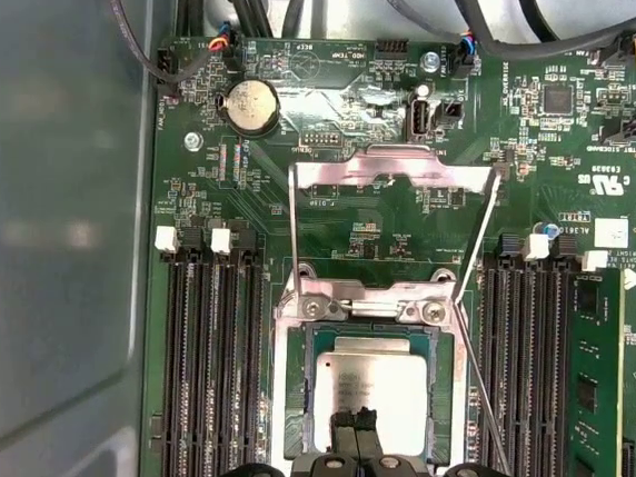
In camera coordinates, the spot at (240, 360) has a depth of 0.175 m.
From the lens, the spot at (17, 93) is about 0.106 m away.
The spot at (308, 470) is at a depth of 0.102 m.
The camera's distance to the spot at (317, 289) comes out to 0.170 m.
